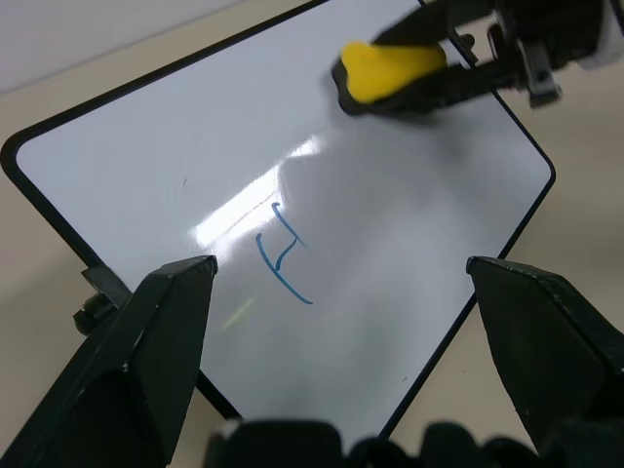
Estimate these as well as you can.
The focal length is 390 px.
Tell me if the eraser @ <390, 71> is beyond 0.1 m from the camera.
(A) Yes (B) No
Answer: A
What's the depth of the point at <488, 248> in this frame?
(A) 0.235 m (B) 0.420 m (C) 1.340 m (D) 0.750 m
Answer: A
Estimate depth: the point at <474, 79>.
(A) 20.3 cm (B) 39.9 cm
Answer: A
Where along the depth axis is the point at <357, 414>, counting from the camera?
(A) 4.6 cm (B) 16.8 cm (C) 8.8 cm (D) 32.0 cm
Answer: B
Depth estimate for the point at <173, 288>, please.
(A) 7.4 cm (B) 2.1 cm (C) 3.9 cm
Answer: A
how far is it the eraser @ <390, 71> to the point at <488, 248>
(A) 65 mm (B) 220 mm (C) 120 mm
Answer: C
